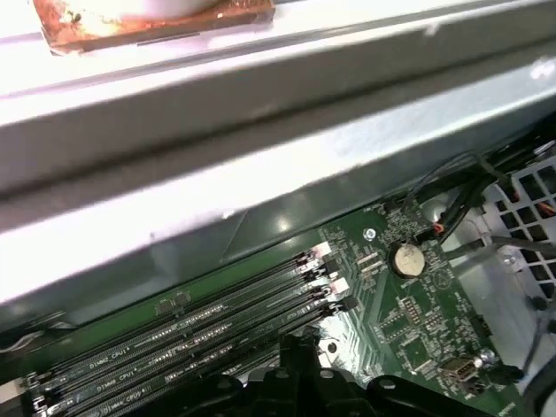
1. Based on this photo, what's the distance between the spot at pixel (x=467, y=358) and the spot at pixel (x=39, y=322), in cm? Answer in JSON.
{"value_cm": 21.8}
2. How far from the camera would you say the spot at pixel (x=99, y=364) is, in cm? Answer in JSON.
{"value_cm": 15.9}
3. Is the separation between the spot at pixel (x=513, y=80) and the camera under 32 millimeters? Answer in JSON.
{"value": false}
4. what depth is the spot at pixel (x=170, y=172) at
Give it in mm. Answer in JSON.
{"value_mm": 42}
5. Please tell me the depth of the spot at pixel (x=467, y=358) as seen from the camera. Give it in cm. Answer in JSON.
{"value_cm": 19.9}
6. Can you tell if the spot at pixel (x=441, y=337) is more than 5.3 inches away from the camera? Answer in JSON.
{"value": true}
